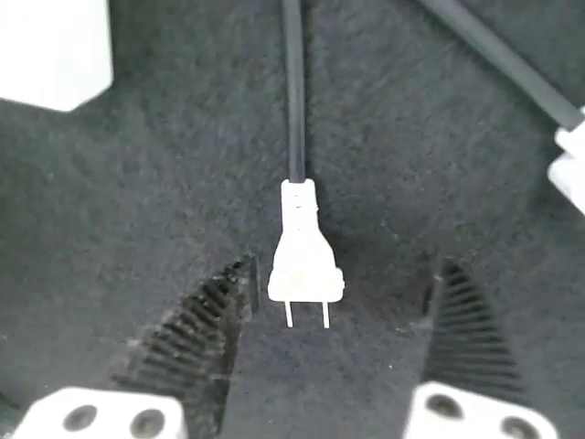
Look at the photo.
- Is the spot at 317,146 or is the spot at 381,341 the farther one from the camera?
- the spot at 381,341
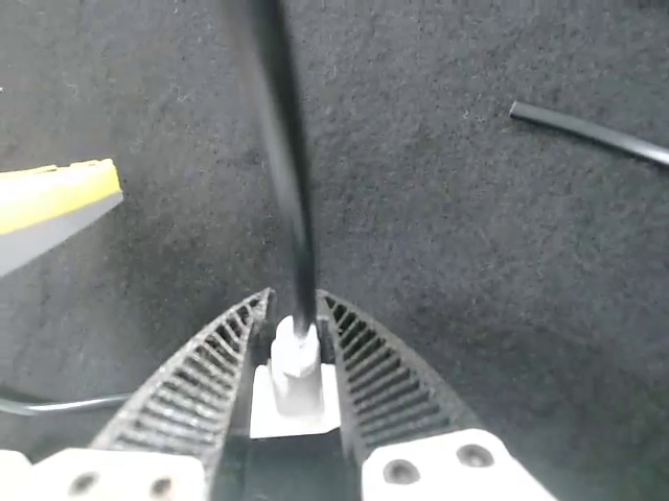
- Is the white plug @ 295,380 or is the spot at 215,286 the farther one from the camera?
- the spot at 215,286
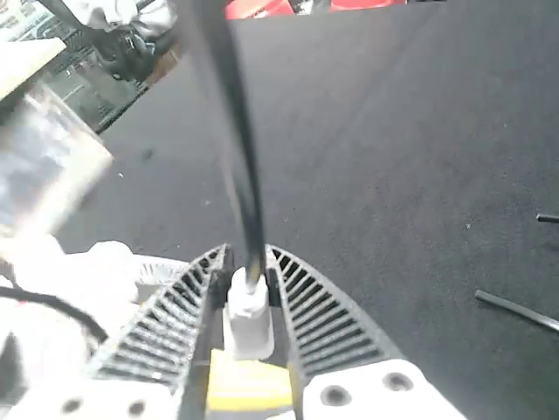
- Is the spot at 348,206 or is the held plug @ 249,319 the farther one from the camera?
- the spot at 348,206
